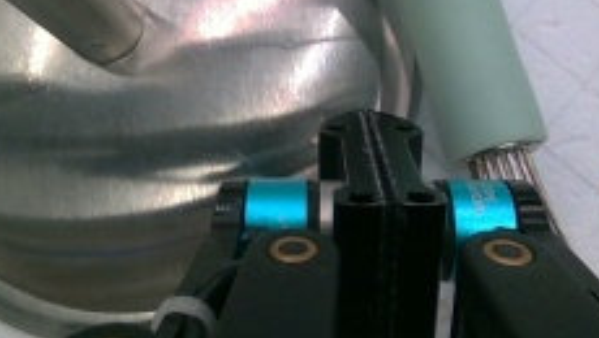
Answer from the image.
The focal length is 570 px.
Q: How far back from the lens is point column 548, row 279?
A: Roughly 6.4 centimeters.
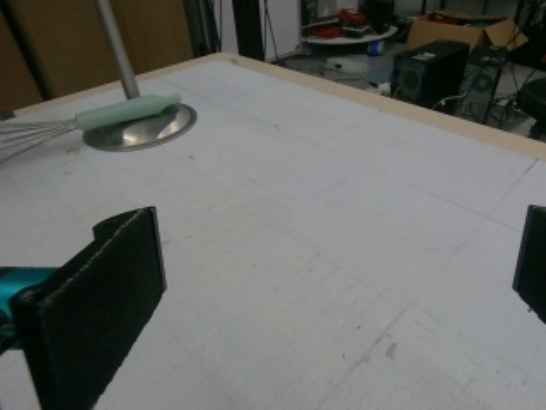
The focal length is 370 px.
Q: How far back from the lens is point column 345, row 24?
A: Roughly 275.3 centimeters.
